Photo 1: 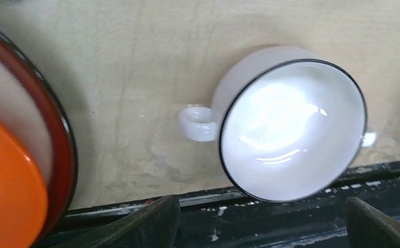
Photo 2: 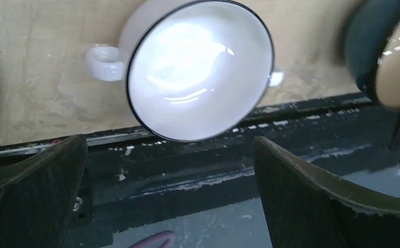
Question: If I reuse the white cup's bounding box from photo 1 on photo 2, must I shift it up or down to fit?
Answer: up

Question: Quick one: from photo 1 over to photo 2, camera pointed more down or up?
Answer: down

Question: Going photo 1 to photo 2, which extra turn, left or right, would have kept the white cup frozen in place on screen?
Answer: left

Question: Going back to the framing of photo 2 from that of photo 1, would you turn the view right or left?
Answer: right

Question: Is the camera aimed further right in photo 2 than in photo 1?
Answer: yes

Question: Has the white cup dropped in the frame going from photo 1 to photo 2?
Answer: no

